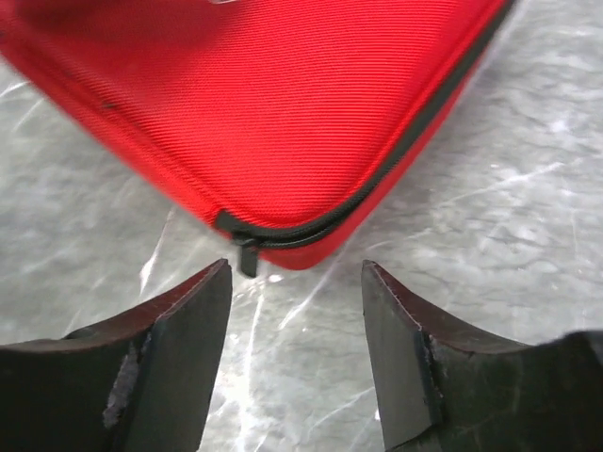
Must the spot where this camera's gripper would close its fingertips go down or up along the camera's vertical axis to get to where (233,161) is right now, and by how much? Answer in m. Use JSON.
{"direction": "up", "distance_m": 0.046}

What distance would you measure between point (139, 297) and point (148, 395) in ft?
0.629

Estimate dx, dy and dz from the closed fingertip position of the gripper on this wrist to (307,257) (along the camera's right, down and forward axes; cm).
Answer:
(0.5, -0.1, 4.3)

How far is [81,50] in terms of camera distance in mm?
187

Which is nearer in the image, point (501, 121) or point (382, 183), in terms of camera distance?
point (382, 183)

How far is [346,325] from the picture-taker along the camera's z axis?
238 mm

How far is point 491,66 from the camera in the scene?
279mm

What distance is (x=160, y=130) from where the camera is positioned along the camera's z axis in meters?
0.174

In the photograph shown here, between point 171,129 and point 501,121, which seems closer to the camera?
point 171,129

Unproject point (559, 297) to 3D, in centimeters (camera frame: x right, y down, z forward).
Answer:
(16.2, 4.7, 23.8)

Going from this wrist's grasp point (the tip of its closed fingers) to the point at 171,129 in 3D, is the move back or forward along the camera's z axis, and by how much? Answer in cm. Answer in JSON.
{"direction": "forward", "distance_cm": 2.3}

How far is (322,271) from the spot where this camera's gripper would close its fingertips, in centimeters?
9.9

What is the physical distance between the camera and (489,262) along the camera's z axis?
9.62 inches

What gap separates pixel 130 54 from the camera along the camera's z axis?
0.183 m

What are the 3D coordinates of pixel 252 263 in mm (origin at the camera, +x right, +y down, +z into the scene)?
(-26, 18, 175)

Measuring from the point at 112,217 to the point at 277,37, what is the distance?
0.172m

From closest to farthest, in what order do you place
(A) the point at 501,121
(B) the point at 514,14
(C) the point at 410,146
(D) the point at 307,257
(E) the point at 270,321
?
(C) the point at 410,146 < (D) the point at 307,257 < (E) the point at 270,321 < (A) the point at 501,121 < (B) the point at 514,14

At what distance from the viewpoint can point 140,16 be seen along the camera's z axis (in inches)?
7.40

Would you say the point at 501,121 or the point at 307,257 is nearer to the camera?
the point at 307,257

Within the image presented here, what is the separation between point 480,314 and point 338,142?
6.06 inches

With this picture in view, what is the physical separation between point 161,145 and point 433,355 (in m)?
0.155

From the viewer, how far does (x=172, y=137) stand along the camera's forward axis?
17.3cm

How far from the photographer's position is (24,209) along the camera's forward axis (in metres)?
0.265

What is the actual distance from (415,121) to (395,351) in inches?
4.49

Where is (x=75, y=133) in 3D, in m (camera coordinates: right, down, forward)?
(-0.177, -0.069, 0.278)

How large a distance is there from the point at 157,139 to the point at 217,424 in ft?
0.565

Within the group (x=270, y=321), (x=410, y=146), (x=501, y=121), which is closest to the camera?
(x=410, y=146)
